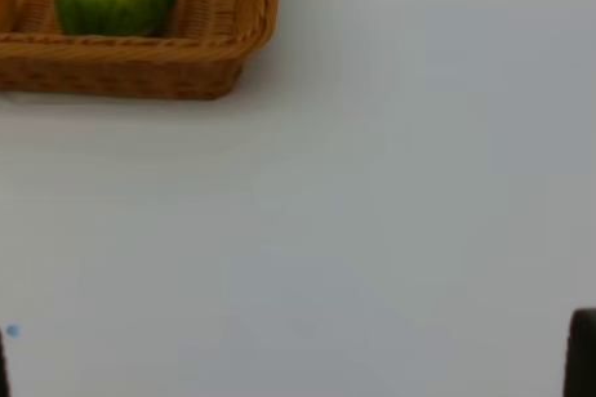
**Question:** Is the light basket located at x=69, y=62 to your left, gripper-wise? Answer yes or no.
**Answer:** yes

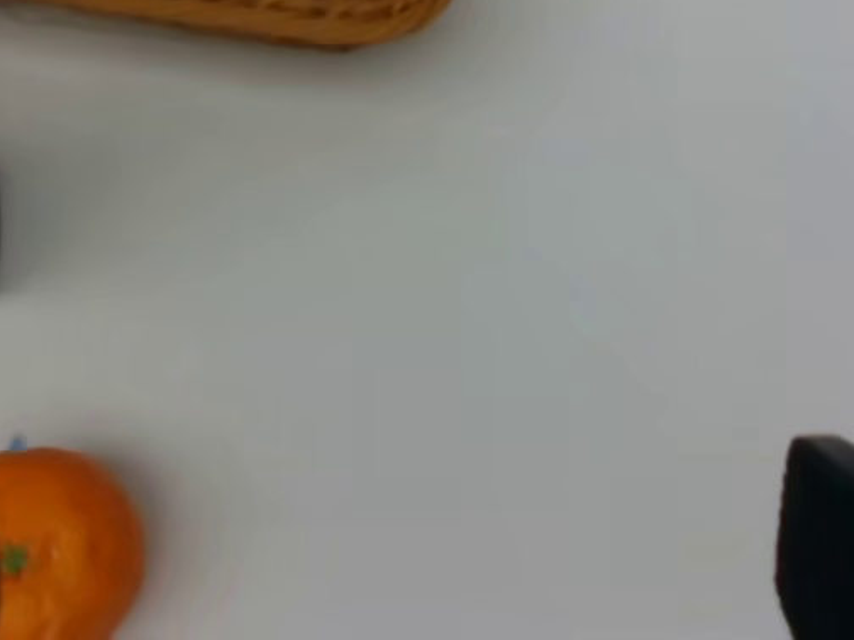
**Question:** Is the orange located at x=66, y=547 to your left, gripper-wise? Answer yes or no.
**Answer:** yes

